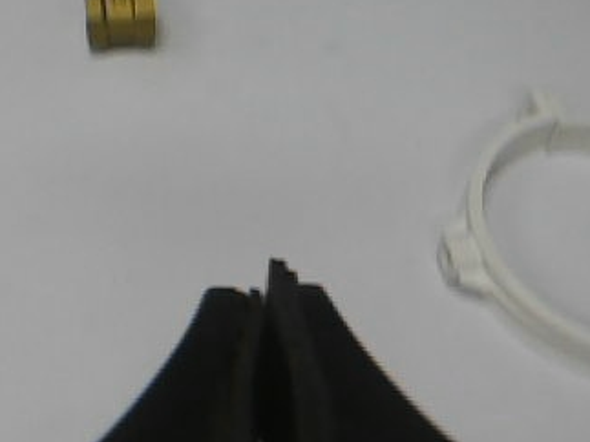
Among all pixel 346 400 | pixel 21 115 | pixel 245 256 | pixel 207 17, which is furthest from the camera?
pixel 207 17

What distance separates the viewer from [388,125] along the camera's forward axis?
43.5 cm

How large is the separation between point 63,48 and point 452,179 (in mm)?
203

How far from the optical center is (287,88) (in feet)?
1.451

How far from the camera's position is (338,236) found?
395 mm

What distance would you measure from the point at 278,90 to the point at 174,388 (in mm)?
356

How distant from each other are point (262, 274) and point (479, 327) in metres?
0.092

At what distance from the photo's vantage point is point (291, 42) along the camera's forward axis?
0.461m

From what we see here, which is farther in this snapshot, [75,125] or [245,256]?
[75,125]

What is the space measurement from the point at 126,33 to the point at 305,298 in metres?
0.345

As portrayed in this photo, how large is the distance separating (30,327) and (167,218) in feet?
0.243

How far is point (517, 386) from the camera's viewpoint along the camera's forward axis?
363 millimetres

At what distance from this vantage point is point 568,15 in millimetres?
491

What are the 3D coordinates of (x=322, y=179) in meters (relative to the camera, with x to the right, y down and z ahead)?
(0.013, -0.019, 0.412)

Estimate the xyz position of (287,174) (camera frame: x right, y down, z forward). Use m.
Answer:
(-0.003, -0.021, 0.412)

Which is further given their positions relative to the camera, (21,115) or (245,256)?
(21,115)

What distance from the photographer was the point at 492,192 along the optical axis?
16.44 inches

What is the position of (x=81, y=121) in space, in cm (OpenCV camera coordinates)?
(-10.1, -4.7, 41.7)

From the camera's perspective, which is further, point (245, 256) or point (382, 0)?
point (382, 0)

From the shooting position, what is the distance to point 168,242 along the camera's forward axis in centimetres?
38.4

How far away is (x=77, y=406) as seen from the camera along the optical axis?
0.340 metres

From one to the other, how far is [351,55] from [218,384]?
0.379 m

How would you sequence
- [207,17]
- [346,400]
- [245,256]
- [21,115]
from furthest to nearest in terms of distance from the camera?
[207,17]
[21,115]
[245,256]
[346,400]
